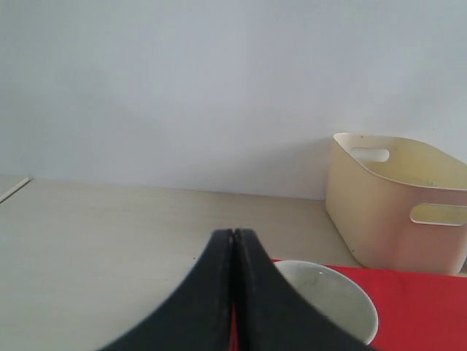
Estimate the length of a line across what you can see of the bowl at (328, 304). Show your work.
Real size ~ 10.3 cm
Edges: (288, 260), (377, 327)
Size in the image = sqrt((377 - 288)**2 + (327 - 260)**2) = 111 px
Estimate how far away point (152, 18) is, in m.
0.594
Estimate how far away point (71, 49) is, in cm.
61.7
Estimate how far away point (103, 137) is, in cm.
67.8
